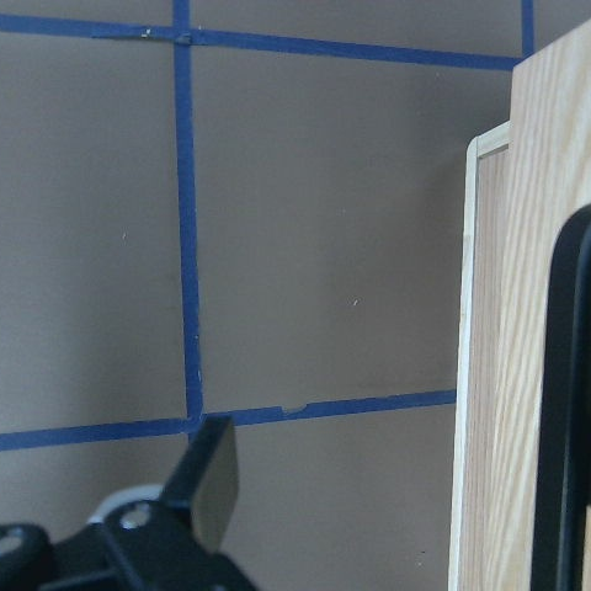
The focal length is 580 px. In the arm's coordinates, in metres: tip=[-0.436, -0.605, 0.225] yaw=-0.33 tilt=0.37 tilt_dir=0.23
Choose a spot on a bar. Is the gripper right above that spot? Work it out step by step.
Bar: at (565, 432)
Going straight down, the gripper lands at: (286, 350)
Offset right in the picture ≈ 0.028 m
Offset up in the picture ≈ 0.005 m (measured in the arm's xy plane; from this camera angle, the point appears below the landing spot)
Picture right, in the arm's axes = (cos(yaw), sin(yaw)) = (cos(-0.33), sin(-0.33)) = (0.946, -0.324)
Picture up, in the arm's axes = (-sin(yaw), cos(yaw)) = (0.324, 0.946)
Move = offset right · picture right + offset up · picture up = 0.028 · (0.946, -0.324) + 0.005 · (0.324, 0.946) = (0.028, -0.004) m
Target = tip + move = (-0.436, -0.605) + (0.028, -0.004) = (-0.408, -0.609) m
Distance to move = √(0.028² + (-0.004)²) = 0.028 m
Lined up (within 0.02 m)? 0.028 ≥ 0.02, so no
